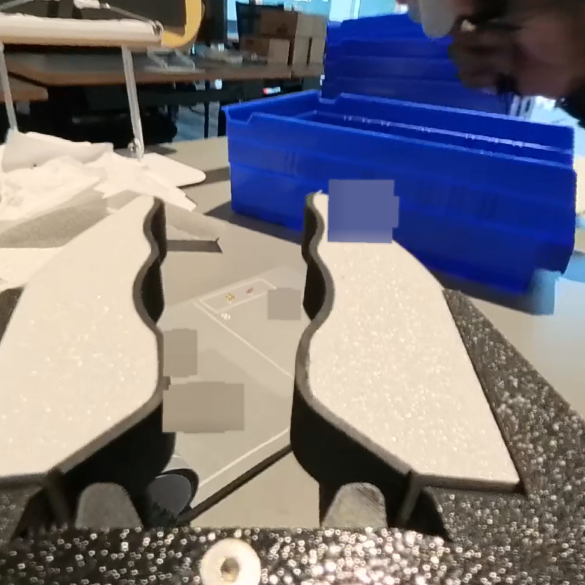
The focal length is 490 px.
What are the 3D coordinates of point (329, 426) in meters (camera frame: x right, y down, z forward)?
(0.004, 0.018, 0.072)

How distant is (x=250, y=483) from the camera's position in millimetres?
213

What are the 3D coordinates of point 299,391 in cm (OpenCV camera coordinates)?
(0.0, 1.4, 7.6)

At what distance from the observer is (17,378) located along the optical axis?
71mm

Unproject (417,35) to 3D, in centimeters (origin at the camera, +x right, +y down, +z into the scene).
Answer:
(17.1, -37.4, 68.3)

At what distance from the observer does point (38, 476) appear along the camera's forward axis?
6.1 centimetres

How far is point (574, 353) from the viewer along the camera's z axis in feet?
1.099

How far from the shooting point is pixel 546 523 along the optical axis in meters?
0.064

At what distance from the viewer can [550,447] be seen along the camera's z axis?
0.072m

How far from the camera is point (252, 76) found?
2.053 meters

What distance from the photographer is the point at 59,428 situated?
0.066 meters

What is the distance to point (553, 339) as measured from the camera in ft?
1.139
